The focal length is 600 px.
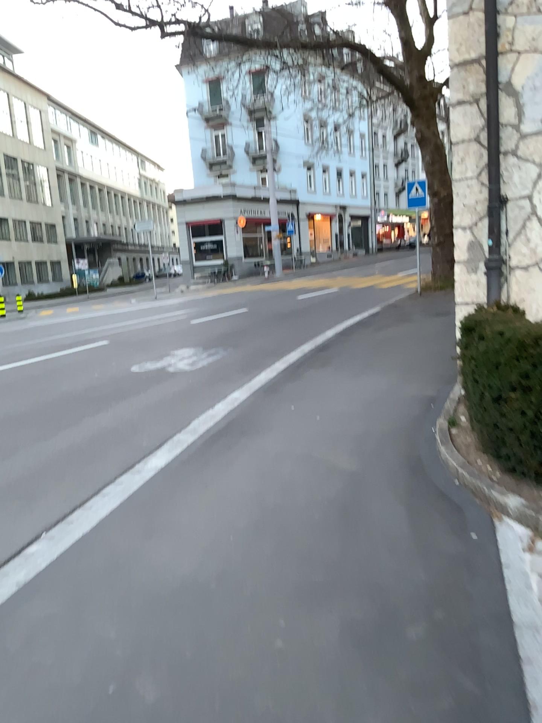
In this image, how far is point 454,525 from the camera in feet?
10.4

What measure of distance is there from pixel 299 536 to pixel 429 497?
0.84m

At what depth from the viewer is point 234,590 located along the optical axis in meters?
2.82

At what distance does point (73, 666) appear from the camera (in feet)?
7.90

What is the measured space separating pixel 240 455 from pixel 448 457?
5.45ft

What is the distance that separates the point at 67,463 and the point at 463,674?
3.71m

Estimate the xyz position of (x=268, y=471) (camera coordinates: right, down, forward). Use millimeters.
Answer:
(-12, 854, 4324)

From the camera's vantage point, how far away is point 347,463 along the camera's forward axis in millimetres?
4285

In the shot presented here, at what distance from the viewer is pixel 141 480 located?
4.57 meters

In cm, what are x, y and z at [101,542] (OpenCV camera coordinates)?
(-99, 111, 353)

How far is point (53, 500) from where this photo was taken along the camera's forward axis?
4.38 m

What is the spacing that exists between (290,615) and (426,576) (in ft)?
2.14

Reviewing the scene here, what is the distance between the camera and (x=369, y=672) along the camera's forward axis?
2160 mm

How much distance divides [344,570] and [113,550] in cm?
136

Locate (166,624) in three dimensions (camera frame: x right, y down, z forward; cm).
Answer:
(-45, 118, 262)

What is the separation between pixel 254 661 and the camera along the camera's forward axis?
2.30 metres

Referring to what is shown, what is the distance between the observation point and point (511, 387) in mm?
3297
